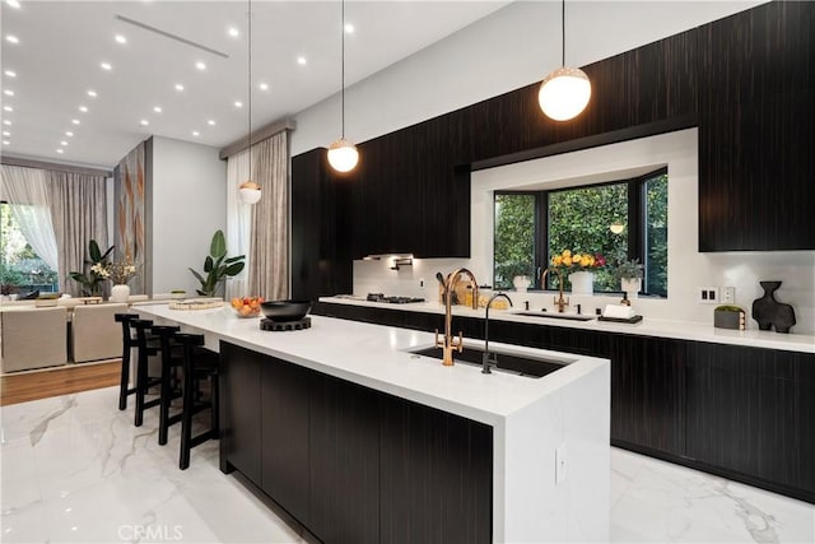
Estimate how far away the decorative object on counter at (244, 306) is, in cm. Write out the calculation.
Edges: (230, 302), (262, 302)
Actual span ≈ 26.2 cm
Span in the image = 262 - 230 = 32 px
Focal length ≈ 390 px
Distance = focal length * actual span / span in the image = 390 * 26.2 / 32 = 319.3 cm
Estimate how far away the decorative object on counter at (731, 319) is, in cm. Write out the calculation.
Edges: (713, 317), (745, 317)
Actual span ≈ 20.9 cm
Span in the image = 745 - 713 = 32 px
Distance = focal length * actual span / span in the image = 390 * 20.9 / 32 = 254.7 cm
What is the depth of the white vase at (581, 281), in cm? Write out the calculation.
Edges: (568, 278), (594, 278)
Actual span ≈ 23.3 cm
Span in the image = 594 - 568 = 26 px
Distance = focal length * actual span / span in the image = 390 * 23.3 / 26 = 349.5 cm
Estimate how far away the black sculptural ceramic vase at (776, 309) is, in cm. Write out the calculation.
Edges: (777, 280), (777, 332)
Actual span ≈ 32.7 cm
Span in the image = 332 - 280 = 52 px
Distance = focal length * actual span / span in the image = 390 * 32.7 / 52 = 245.3 cm
